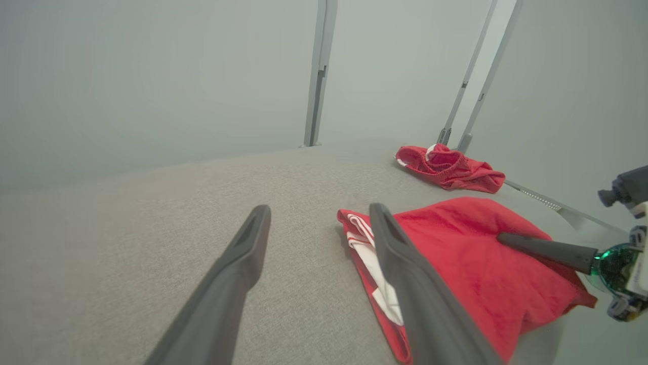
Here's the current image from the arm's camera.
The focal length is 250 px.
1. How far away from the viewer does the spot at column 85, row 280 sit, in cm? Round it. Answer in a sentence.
Seen from the camera, the spot at column 85, row 280 lies at a depth of 20 cm.
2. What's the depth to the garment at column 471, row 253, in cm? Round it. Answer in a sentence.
The range from the camera to the garment at column 471, row 253 is 25 cm.
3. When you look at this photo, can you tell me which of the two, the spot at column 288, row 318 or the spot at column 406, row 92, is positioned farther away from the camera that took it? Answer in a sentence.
Given the spot at column 288, row 318 and the spot at column 406, row 92, the farther one from the lens is the spot at column 406, row 92.
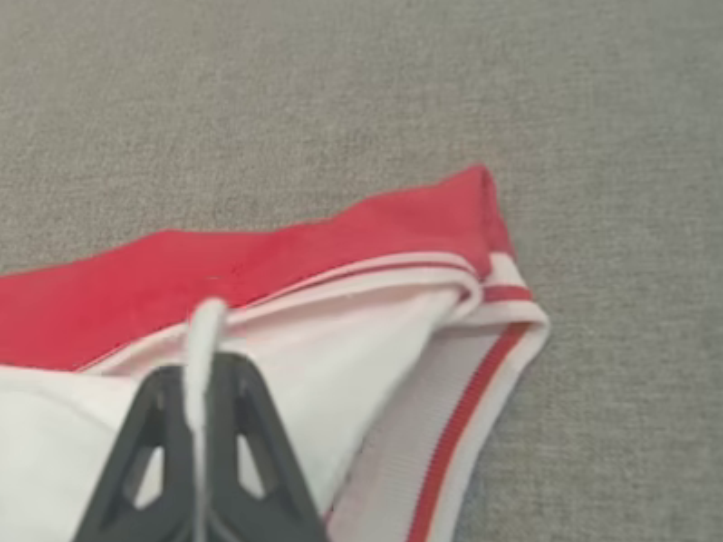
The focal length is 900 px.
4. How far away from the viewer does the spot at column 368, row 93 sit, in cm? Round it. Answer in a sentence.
Seen from the camera, the spot at column 368, row 93 lies at a depth of 24 cm.
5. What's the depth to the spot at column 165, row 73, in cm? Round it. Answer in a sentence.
The range from the camera to the spot at column 165, row 73 is 26 cm.
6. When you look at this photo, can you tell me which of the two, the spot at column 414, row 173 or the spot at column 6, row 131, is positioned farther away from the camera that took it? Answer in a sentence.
Given the spot at column 414, row 173 and the spot at column 6, row 131, the farther one from the lens is the spot at column 6, row 131.
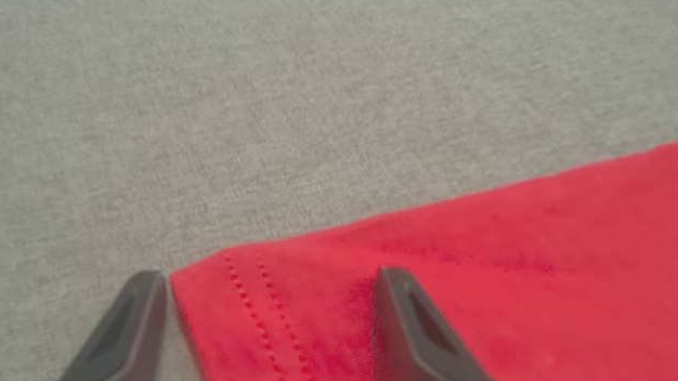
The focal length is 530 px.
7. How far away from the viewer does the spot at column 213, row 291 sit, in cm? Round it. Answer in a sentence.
Seen from the camera, the spot at column 213, row 291 lies at a depth of 11 cm.
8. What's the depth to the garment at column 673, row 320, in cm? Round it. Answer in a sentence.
The range from the camera to the garment at column 673, row 320 is 11 cm.
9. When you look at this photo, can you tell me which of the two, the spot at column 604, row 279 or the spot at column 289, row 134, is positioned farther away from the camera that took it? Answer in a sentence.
Given the spot at column 604, row 279 and the spot at column 289, row 134, the farther one from the lens is the spot at column 289, row 134.
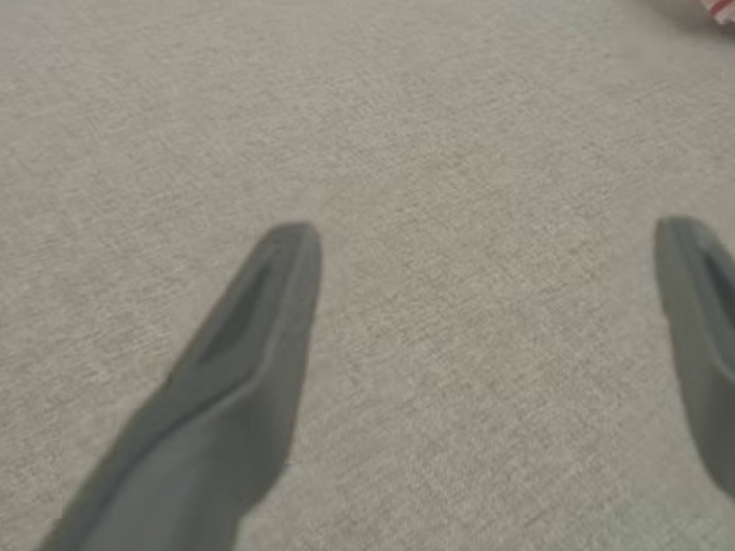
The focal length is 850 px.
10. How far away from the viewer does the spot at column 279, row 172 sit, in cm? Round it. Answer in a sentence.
Seen from the camera, the spot at column 279, row 172 lies at a depth of 25 cm.
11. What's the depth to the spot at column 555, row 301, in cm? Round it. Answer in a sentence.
The range from the camera to the spot at column 555, row 301 is 23 cm.
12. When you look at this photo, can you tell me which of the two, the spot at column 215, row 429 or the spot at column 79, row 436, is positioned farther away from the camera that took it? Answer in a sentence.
Given the spot at column 215, row 429 and the spot at column 79, row 436, the farther one from the lens is the spot at column 79, row 436.
